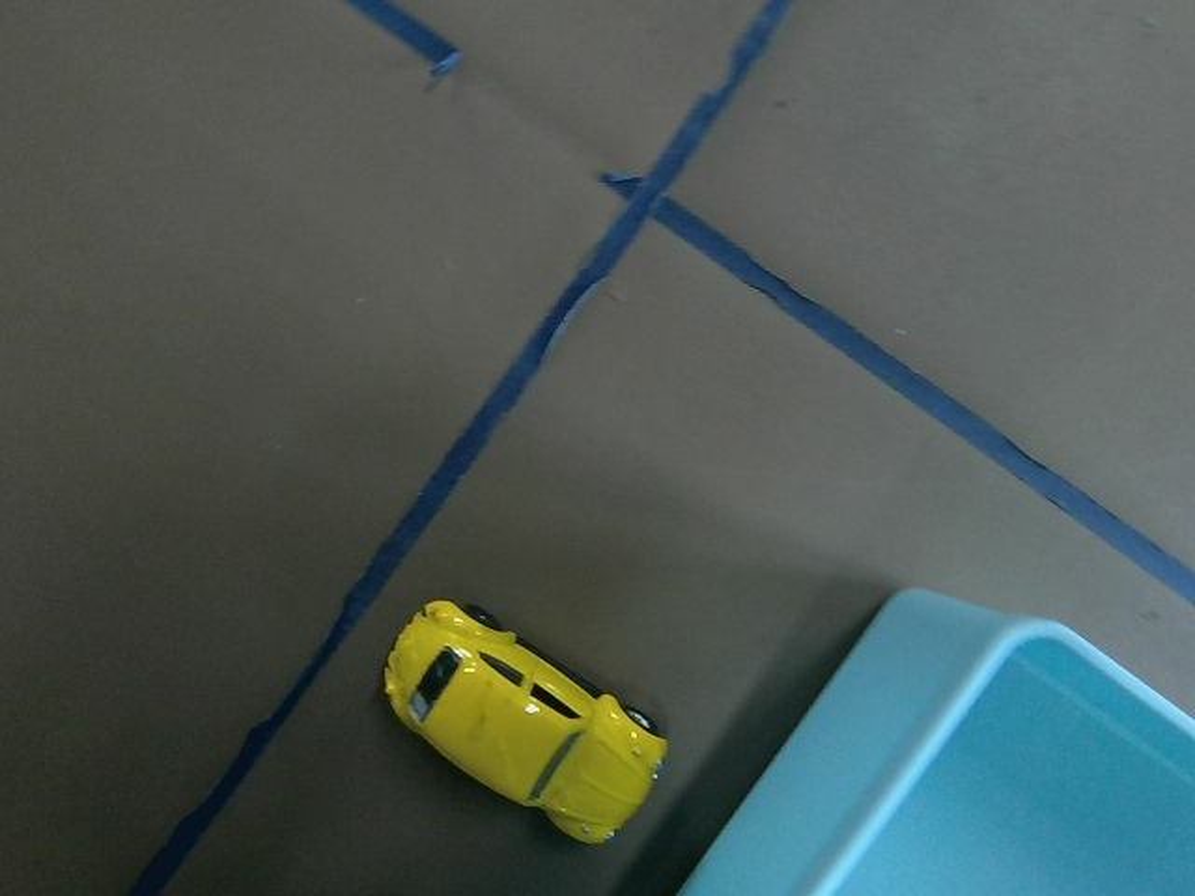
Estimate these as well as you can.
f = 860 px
the car at <512, 717> measured width: 5 centimeters
the car at <512, 717> length: 10 centimeters
distance camera to the car at <512, 717>: 30 centimeters
